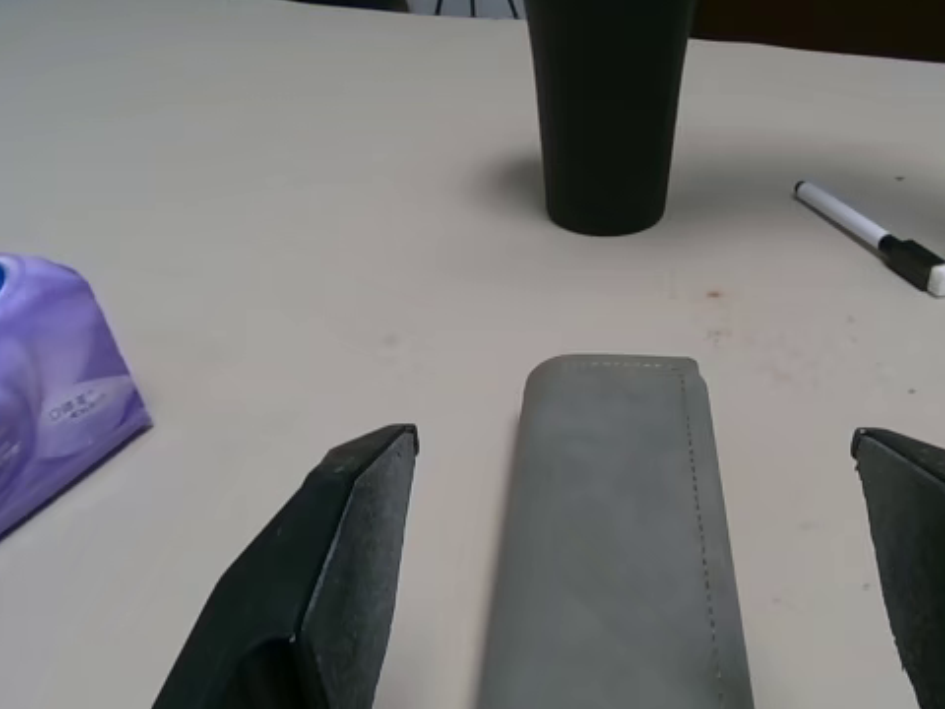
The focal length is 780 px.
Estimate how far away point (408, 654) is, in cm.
18.9
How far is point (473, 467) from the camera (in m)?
0.24
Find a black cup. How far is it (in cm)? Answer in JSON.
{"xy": [607, 36], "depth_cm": 30.8}
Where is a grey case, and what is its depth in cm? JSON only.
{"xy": [615, 643], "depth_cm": 16.3}
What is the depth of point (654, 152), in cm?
35.3
